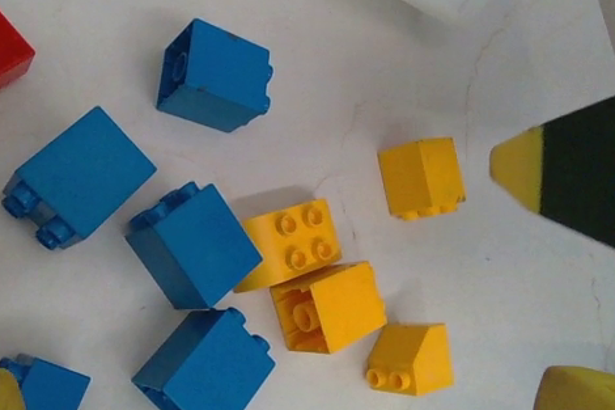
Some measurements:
> If a caption for this image read 'the yellow lego at x=296, y=240 is on the left, the blue brick at x=87, y=172 is on the right', would the caption contain an error?
1: no
2: yes
2
> If tape were laid horizontally from the left edge of the picture, which would it reach using less tape, the blue brick at x=87, y=172 or the yellow brick at x=420, y=170?
1: the blue brick
2: the yellow brick
1
> If this image were rotated a full 360 degrees, on which side of the yellow lego at x=296, y=240 would the yellow brick at x=420, y=170 be, right or left?
1: left
2: right
2
